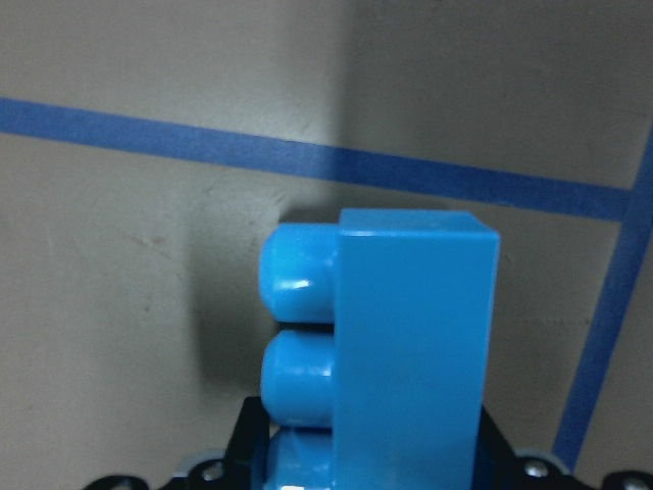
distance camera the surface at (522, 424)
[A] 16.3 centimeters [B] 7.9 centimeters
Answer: A
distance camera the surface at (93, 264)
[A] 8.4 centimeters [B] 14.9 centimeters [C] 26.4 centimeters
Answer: B
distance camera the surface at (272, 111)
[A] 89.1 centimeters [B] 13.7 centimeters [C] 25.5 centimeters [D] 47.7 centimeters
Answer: B
